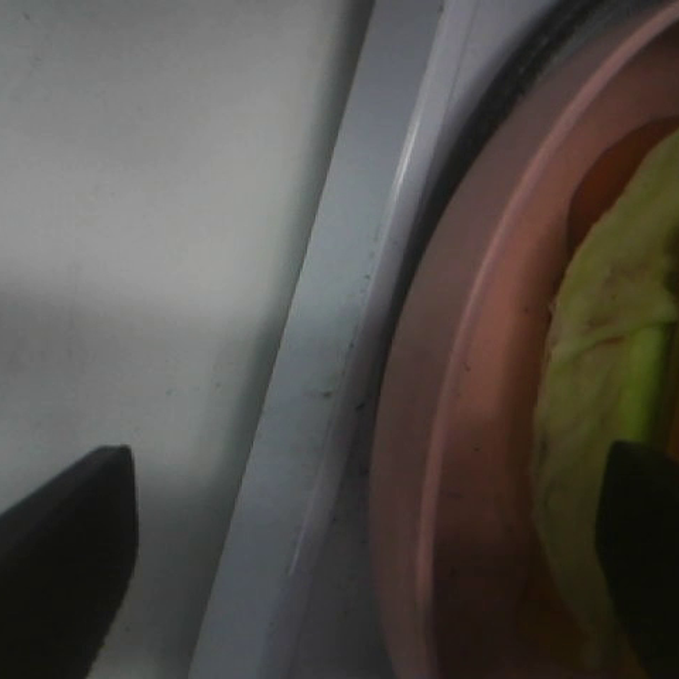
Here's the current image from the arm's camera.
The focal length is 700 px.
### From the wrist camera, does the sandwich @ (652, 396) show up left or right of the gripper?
The sandwich @ (652, 396)? right.

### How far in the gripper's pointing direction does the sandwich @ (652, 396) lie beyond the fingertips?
Estimated 42 millimetres.

